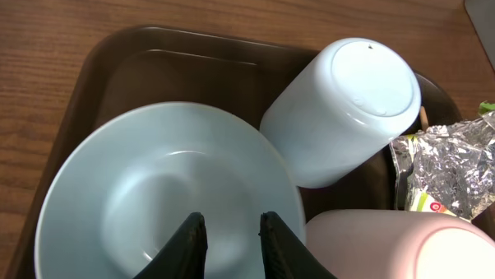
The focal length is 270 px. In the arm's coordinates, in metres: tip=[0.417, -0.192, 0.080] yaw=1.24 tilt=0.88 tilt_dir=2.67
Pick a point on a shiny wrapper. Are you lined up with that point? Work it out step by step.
Shiny wrapper: pixel (444, 155)
Spot straight below the gripper: (210, 235)
Gap right in the image ≈ 0.161 m
Gap up in the image ≈ 0.053 m
Image right, in the arm's axes = (cos(yaw), sin(yaw)) = (cos(1.24), sin(1.24)) = (0.325, 0.946)
Image up, in the arm's axes = (-sin(yaw), cos(yaw)) = (-0.946, 0.325)
Move = gap right * image right + gap up * image up = 0.161 * (0.325, 0.946) + 0.053 * (-0.946, 0.325) = (0.002, 0.170) m
New position = tip + move = (0.417, -0.192) + (0.002, 0.170) = (0.419, -0.022) m
Distance to move = sqrt(0.002^2 + 0.170^2) = 0.170 m
Lined up (within 0.02 m)? 0.170 >= 0.02, so no
